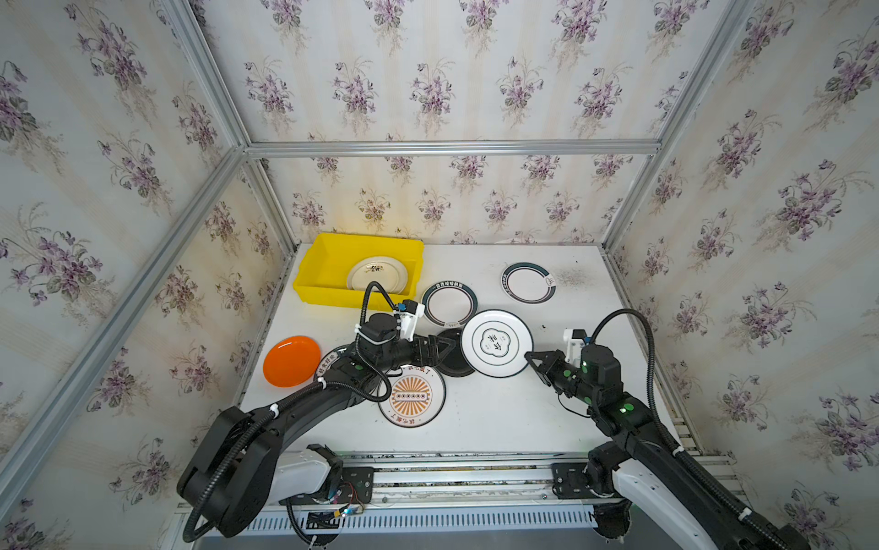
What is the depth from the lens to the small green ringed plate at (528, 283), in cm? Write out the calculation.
Physical size: about 18.7 cm
Edge pixels: (500, 283), (556, 283)
Size in pixels = 556 - 500 = 56 px
Focal length: about 330 px
Depth = focal length * physical size / size in pixels = 330 * 18.7 / 56 = 110.2 cm
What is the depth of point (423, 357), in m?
0.72
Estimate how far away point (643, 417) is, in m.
0.58
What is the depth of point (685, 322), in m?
0.93
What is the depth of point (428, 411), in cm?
84.4
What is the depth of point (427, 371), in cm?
90.9
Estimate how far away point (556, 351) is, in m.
0.72
